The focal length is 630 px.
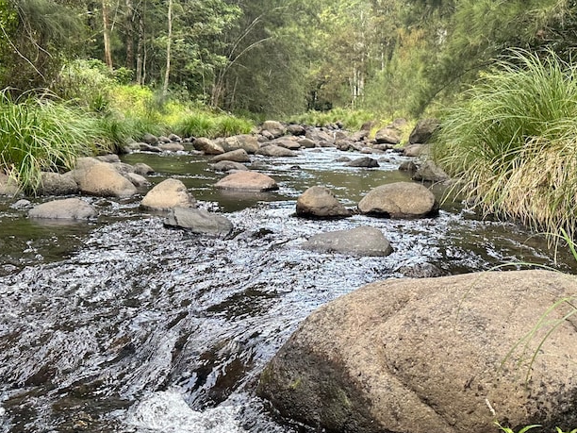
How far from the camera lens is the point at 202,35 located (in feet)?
86.3

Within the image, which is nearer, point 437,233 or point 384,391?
point 384,391

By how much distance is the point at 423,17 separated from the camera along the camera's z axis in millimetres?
11890

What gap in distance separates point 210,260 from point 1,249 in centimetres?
165

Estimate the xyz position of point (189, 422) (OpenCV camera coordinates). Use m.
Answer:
(-0.40, 0.84, 2.66)

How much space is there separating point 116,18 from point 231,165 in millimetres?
13496

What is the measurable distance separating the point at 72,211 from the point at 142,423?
14.1ft

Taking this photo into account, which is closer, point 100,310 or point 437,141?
point 100,310

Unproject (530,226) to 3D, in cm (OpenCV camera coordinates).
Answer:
(225, 10, 564)

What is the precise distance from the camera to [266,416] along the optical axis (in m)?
2.67

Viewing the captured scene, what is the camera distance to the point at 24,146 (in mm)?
8058

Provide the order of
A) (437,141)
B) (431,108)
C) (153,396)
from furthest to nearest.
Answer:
(431,108) → (437,141) → (153,396)

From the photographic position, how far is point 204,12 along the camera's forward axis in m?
24.6

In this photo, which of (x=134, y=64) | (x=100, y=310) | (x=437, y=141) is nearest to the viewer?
(x=100, y=310)

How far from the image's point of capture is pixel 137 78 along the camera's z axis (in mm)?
24822

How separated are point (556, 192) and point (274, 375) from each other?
3.31 meters

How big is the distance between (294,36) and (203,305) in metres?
27.5

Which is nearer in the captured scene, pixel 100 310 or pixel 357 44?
pixel 100 310

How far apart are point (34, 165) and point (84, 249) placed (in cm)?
310

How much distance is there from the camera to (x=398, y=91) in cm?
2764

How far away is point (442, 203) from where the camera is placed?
741cm

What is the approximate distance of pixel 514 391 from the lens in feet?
7.19

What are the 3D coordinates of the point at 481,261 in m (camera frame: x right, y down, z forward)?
(1.48, 0.35, 4.70)
